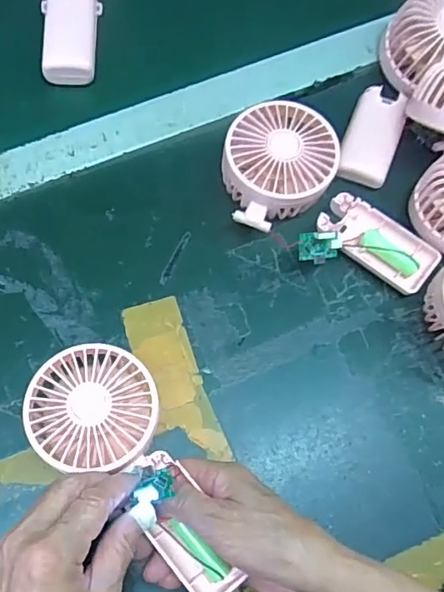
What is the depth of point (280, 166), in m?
0.382
